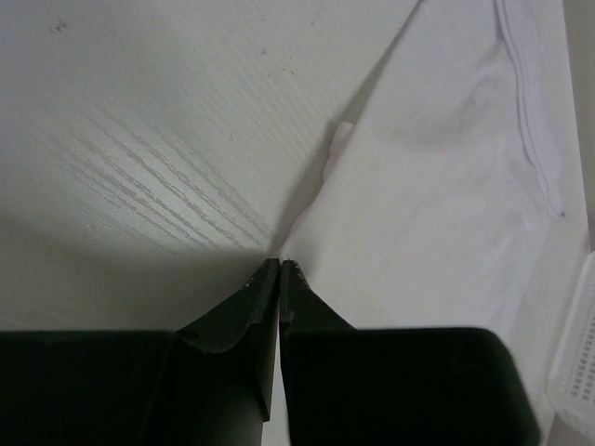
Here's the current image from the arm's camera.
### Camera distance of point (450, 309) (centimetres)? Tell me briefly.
I'd estimate 27.3 cm.

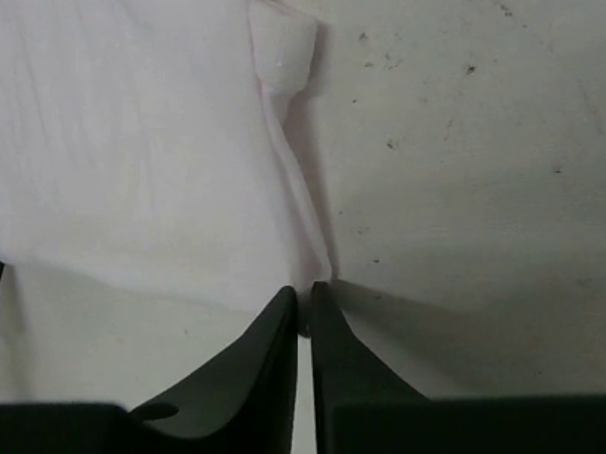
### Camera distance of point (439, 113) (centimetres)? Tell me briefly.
I'd estimate 11.1 cm.

